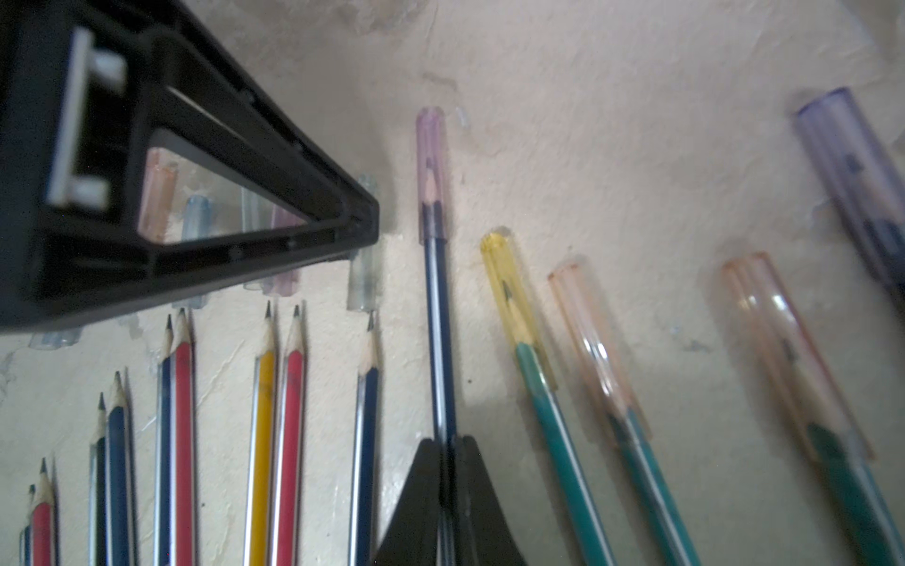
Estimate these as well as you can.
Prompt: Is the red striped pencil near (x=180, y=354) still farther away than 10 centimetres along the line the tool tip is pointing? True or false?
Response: false

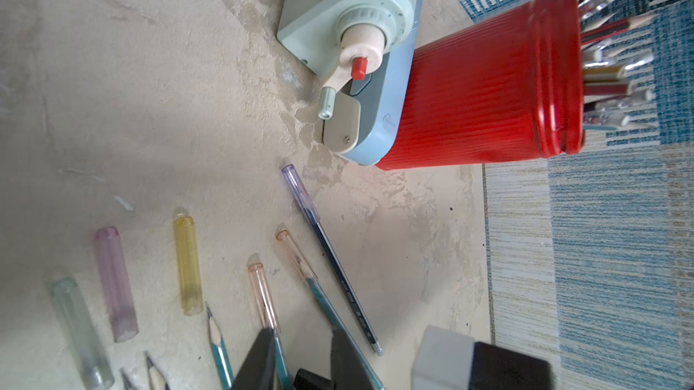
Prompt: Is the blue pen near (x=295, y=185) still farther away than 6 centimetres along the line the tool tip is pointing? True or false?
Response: true

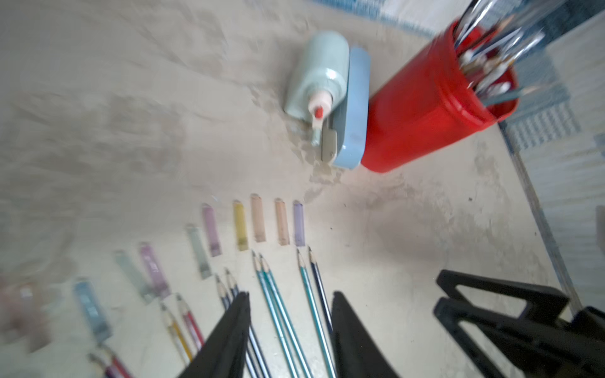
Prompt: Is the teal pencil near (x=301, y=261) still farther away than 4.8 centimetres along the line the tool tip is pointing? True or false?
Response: true

